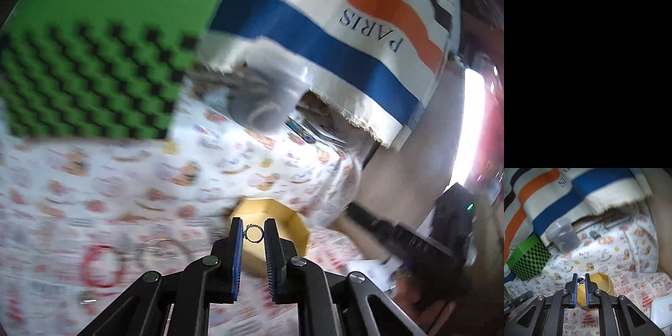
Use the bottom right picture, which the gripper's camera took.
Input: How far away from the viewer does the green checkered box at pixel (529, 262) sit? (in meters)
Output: That's 0.220 m.
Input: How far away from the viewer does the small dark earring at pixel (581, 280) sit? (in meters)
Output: That's 0.116 m.
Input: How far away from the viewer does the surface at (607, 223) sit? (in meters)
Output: That's 0.263 m.
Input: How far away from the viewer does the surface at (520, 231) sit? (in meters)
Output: That's 0.267 m.
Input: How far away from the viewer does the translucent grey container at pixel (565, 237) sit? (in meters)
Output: That's 0.232 m.
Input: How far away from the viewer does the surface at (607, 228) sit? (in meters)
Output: That's 0.248 m.
